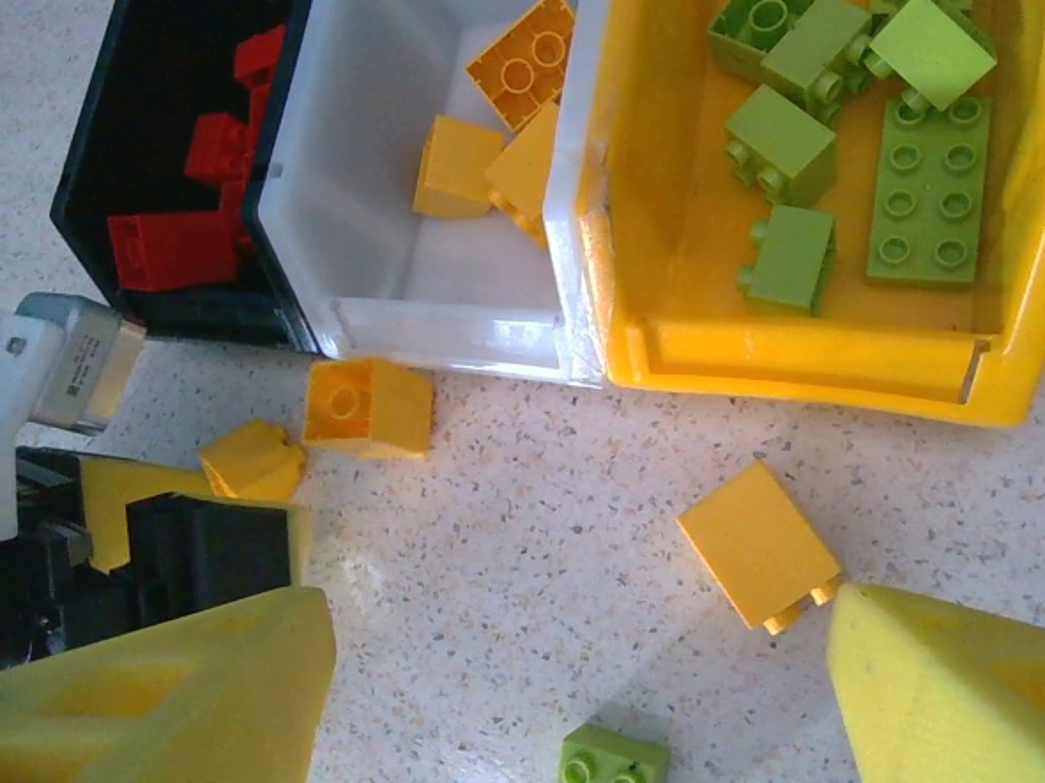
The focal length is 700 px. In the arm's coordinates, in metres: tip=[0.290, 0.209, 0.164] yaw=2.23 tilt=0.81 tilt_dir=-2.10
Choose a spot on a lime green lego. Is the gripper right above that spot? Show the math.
Lime green lego: pixel (612, 757)
Where the gripper would land: (729, 589)
Error right in the image ~ -0.042 m
Error up in the image ~ -0.051 m
Image right, in the arm's axes = (cos(yaw), sin(yaw)) = (cos(2.23), sin(2.23)) = (-0.612, 0.790)
Image up, in the arm's axes = (-sin(yaw), cos(yaw)) = (-0.790, -0.612)
Move = error right * image right + error up * image up = -0.042 * (-0.612, 0.790) + (-0.051) * (-0.790, -0.612) = (0.066, -0.002) m
New position = tip + move = (0.290, 0.209) + (0.066, -0.002) = (0.356, 0.207) m
Distance to move = sqrt(0.066**2 + (-0.002)**2) = 0.066 m
Lined up (within 0.02 m)? 0.066 >= 0.02, so no
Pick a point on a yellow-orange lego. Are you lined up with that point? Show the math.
Yellow-orange lego: pixel (757, 545)
Where the gripper would land: (729, 589)
Error right in the image ~ 0.008 m
Error up in the image ~ 0.012 m
Image right, in the arm's axes = (cos(yaw), sin(yaw)) = (cos(2.23), sin(2.23)) = (-0.612, 0.790)
Image up, in the arm's axes = (-sin(yaw), cos(yaw)) = (-0.790, -0.612)
Move = error right * image right + error up * image up = 0.008 * (-0.612, 0.790) + 0.012 * (-0.790, -0.612) = (-0.014, -0.001) m
New position = tip + move = (0.290, 0.209) + (-0.014, -0.001) = (0.276, 0.208) m
Distance to move = sqrt((-0.014)**2 + (-0.001)**2) = 0.014 m
Lined up (within 0.02 m)? 0.014 < 0.02, so yes
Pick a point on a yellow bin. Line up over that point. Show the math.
Yellow bin: pixel (816, 368)
Where the gripper would land: (729, 589)
Error right in the image ~ 0.030 m
Error up in the image ~ 0.062 m
Image right, in the arm's axes = (cos(yaw), sin(yaw)) = (cos(2.23), sin(2.23)) = (-0.612, 0.790)
Image up, in the arm's axes = (-sin(yaw), cos(yaw)) = (-0.790, -0.612)
Move = error right * image right + error up * image up = 0.030 * (-0.612, 0.790) + 0.062 * (-0.790, -0.612) = (-0.067, -0.014) m
New position = tip + move = (0.290, 0.209) + (-0.067, -0.014) = (0.223, 0.195) m
Distance to move = sqrt((-0.067)**2 + (-0.014)**2) = 0.068 m
Already lined up (within 0.02 m)? 0.068 >= 0.02, so no
